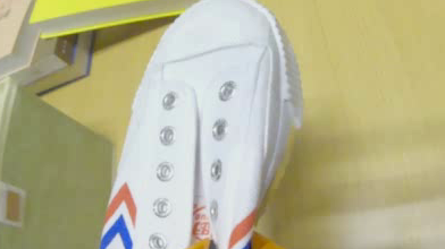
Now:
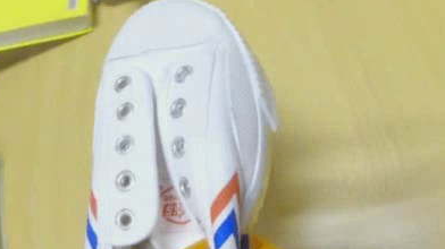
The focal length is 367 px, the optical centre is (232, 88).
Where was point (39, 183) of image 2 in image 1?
hidden
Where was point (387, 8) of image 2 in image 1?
out of view
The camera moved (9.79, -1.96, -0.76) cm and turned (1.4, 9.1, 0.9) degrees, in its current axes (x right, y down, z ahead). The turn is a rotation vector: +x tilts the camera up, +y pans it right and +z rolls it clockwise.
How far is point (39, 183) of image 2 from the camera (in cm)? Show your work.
In image 1: hidden, so can't triangulate
Depth by eye ≈ 37.9 cm
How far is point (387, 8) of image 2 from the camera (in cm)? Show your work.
In image 1: out of view, so can't triangulate
Depth by eye ≈ 36.1 cm
